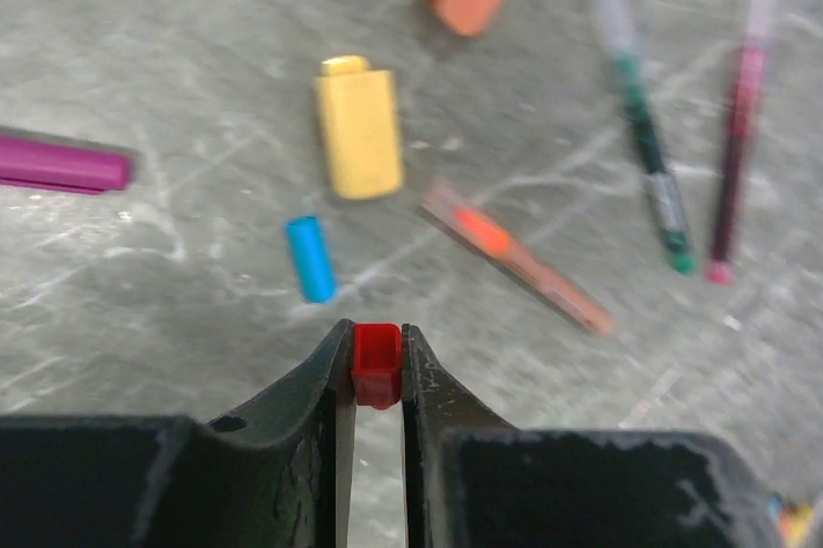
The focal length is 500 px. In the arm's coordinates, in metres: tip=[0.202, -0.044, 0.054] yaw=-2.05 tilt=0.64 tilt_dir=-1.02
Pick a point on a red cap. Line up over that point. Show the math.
Red cap: at (374, 374)
Where the gripper would land: (342, 277)
Offset right in the picture ≈ -0.010 m (measured parallel to the ground, though from here the point appears right of the landing spot)
Offset up in the picture ≈ 0.002 m
Picture right, in the arm's axes = (cos(yaw), sin(yaw)) = (cos(-2.05), sin(-2.05)) = (-0.461, -0.887)
Picture up, in the arm's axes = (-sin(yaw), cos(yaw)) = (0.887, -0.461)
Move = offset right · picture right + offset up · picture up = -0.010 · (-0.461, -0.887) + 0.002 · (0.887, -0.461) = (0.006, 0.008) m
Target = tip + move = (0.202, -0.044) + (0.006, 0.008) = (0.208, -0.036) m
Distance to move = √(0.006² + 0.008²) = 0.010 m
Already lined up (within 0.02 m)? 0.010 < 0.02, so yes
